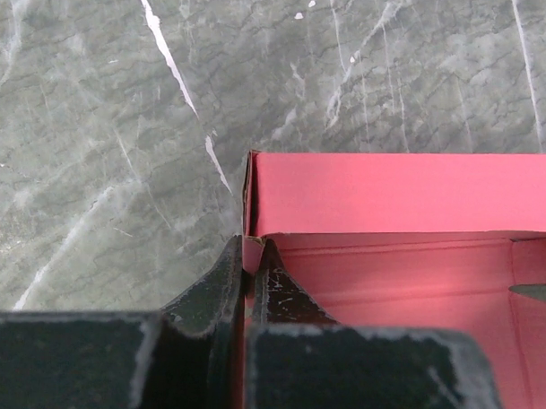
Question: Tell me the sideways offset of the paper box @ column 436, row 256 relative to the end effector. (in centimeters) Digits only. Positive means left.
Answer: -8.2

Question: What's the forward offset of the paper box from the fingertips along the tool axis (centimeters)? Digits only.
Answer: 1.3

